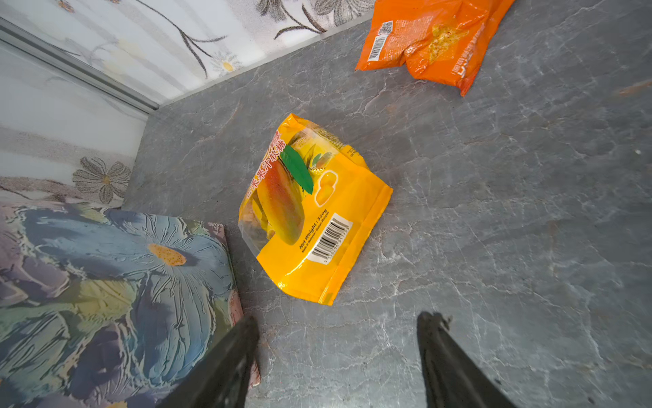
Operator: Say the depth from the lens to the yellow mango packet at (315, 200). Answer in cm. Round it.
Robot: Estimated at 22 centimetres.
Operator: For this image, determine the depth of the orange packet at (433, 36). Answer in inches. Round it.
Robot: About 9 inches.
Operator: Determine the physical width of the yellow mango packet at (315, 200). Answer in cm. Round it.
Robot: Maybe 13 centimetres.
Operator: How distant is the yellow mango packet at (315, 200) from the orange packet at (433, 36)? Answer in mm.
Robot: The distance is about 197 millimetres.
